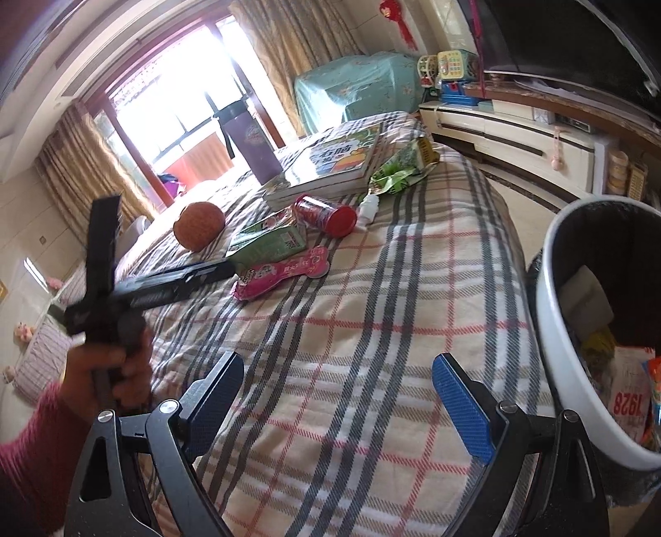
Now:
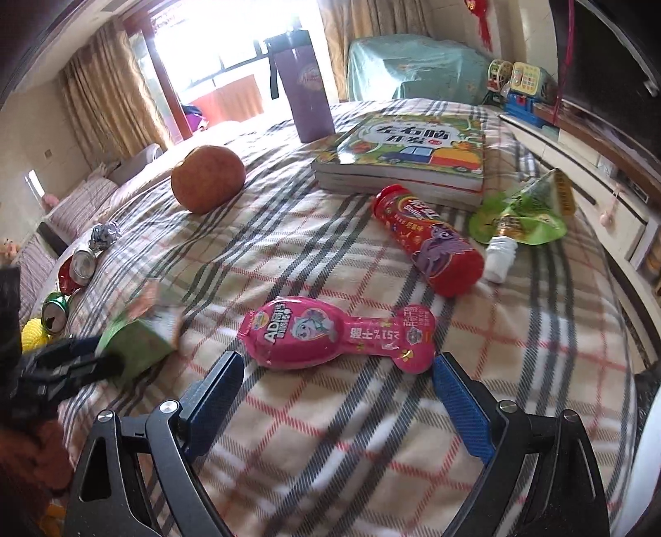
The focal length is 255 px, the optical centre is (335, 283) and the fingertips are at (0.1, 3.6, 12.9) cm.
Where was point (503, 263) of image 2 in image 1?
[369, 211]
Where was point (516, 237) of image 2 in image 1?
[376, 192]
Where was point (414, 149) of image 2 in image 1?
[324, 166]
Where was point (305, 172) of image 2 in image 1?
[262, 204]
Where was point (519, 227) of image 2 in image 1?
[377, 186]
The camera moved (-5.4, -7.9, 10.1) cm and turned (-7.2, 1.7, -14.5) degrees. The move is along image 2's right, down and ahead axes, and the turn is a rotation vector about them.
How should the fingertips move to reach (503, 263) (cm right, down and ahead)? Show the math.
In image 1: (369, 211)
Lens distortion: too large to triangulate
Estimated depth ≈ 12.9 cm
Right of the camera ≈ 10.1 cm
Down from the camera ≈ -1.2 cm
From the fingertips = (right, down, depth) − fingertips = (10.1, -1.2, 12.9) − (0.1, 3.6, 12.9) = (10.0, -4.8, 0.0) cm
Is that point where the fingertips would close? no
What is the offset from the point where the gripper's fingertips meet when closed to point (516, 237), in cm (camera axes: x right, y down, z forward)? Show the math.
In image 1: (376, 192)
Lens distortion: too large to triangulate
Estimated depth ≈ 12.9 cm
Right of the camera ≈ 11.4 cm
Down from the camera ≈ -2.9 cm
From the fingertips = (right, down, depth) − fingertips = (11.4, -2.9, 12.9) − (0.1, 3.6, 12.9) = (11.3, -6.5, 0.0) cm
Is that point where the fingertips would close? no
